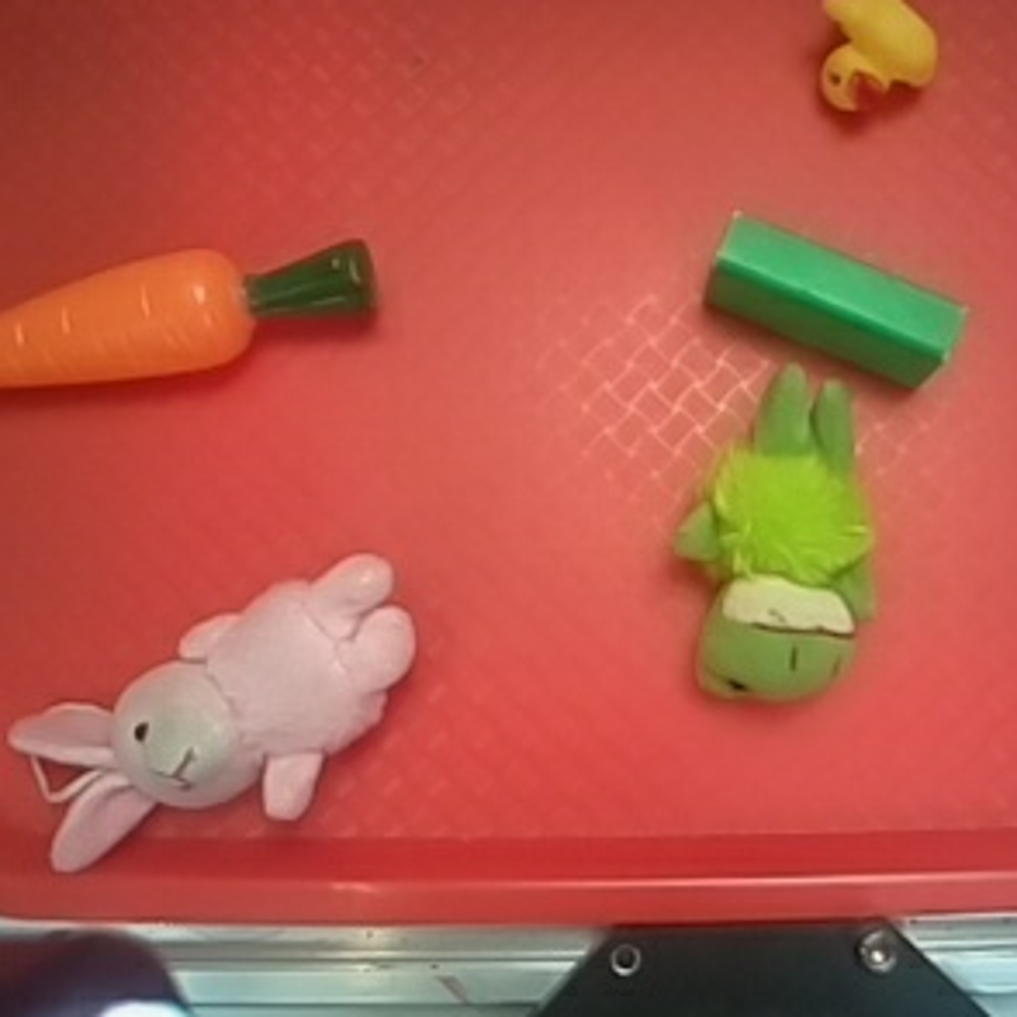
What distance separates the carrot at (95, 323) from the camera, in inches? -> Approximately 10.8 in
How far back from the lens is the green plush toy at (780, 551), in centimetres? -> Approximately 26.0 cm
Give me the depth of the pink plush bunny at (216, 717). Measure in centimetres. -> Approximately 25.6 cm
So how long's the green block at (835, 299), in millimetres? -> Approximately 61 mm
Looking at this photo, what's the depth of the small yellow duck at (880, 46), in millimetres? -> Approximately 288 mm
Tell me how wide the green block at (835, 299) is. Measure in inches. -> Approximately 1.0 in
